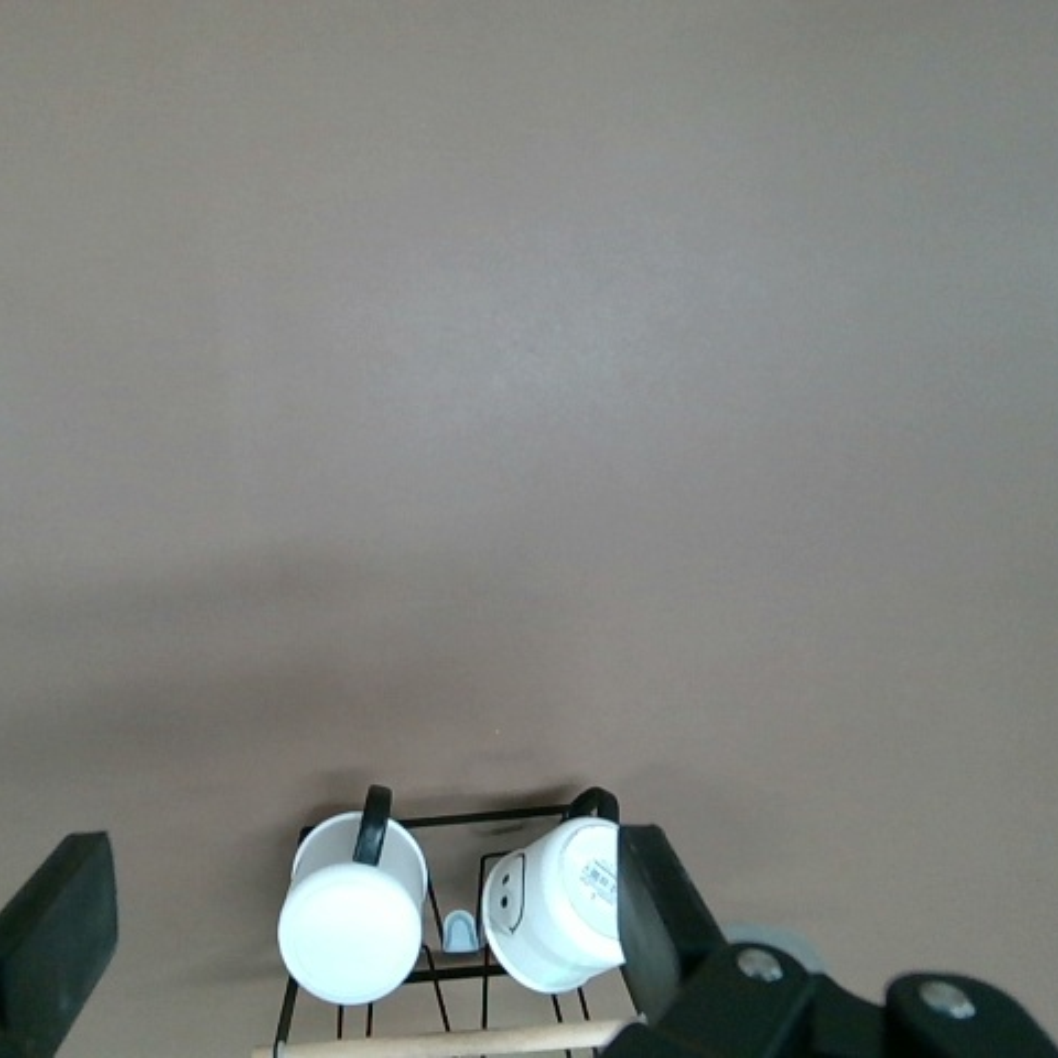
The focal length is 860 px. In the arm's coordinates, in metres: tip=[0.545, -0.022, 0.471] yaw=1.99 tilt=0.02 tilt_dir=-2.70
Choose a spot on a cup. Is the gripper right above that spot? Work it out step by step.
Cup: at (353, 913)
Where the gripper would land: (404, 552)
Error right in the picture ~ -0.031 m
Error up in the picture ~ -0.199 m
Picture right, in the arm's axes = (cos(yaw), sin(yaw)) = (cos(1.99), sin(1.99)) = (-0.407, 0.913)
Picture up, in the arm's axes = (-sin(yaw), cos(yaw)) = (-0.913, -0.407)
Move = error right * picture right + error up * picture up = -0.031 * (-0.407, 0.913) + (-0.199) * (-0.913, -0.407) = (0.194, 0.053) m
Target = tip + move = (0.545, -0.022) + (0.194, 0.053) = (0.739, 0.031) m
Distance to move = sqrt(0.194**2 + 0.053**2) = 0.201 m
Lined up (within 0.02 m)? 0.201 >= 0.02, so no
